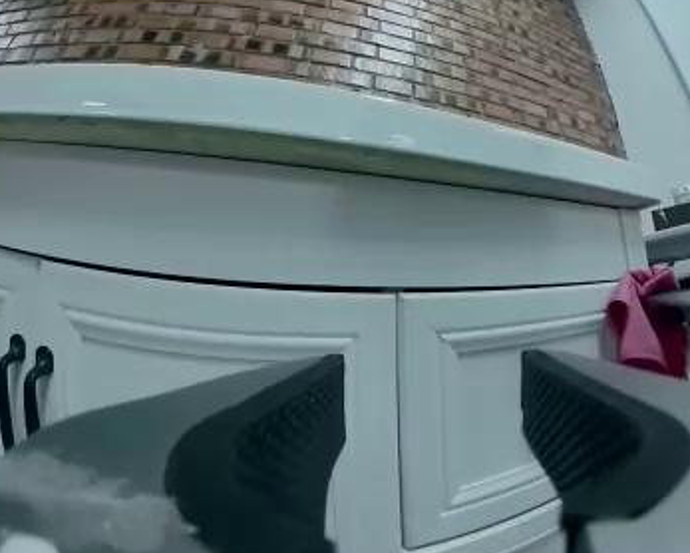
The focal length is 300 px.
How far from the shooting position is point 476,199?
0.248 meters

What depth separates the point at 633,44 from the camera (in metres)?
0.681

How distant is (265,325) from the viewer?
0.732ft

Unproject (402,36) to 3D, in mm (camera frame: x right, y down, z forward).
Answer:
(145, -743, 732)

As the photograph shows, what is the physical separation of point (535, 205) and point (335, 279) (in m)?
0.211

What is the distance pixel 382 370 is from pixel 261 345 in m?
0.088

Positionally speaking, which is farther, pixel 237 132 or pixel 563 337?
pixel 563 337

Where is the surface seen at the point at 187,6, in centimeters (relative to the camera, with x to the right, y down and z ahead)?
(-53.8, -75.3, 66.6)

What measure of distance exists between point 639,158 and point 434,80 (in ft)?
3.292

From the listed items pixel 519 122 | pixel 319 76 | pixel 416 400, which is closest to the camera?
pixel 416 400

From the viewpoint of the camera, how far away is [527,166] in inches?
8.33

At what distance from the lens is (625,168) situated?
0.231m

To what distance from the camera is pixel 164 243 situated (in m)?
0.219

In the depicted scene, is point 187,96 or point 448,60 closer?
point 187,96

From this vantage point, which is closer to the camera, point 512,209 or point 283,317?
point 283,317

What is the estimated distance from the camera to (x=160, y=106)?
0.593ft

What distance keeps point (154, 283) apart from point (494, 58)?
3.781ft

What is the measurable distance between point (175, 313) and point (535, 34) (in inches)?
59.30

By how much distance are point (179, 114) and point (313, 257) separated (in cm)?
13.8

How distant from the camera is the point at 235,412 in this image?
6.7 cm

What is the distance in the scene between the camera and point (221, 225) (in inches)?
8.84

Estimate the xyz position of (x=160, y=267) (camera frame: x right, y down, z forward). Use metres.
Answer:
(-0.136, -0.001, 0.218)

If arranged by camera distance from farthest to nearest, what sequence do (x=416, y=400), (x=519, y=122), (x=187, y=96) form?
(x=519, y=122)
(x=416, y=400)
(x=187, y=96)
